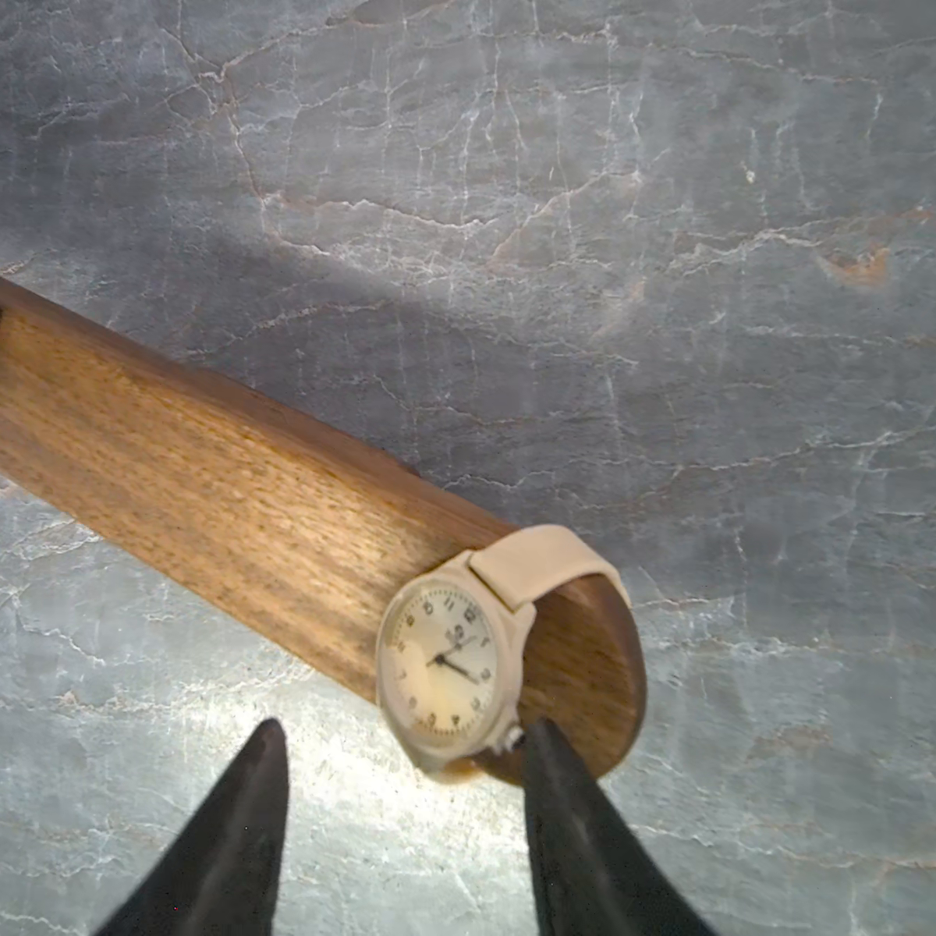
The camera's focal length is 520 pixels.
Query: Suppose the image is mirrored so that its top and bottom trade places. Is the wooden stand located at (279, 515) then on the right or left side?
a) right
b) left
Result: b
Query: For someone standing in front of the camera and facing it, is the wooden stand located at (279, 515) to their left or right?
a) right
b) left
Result: a
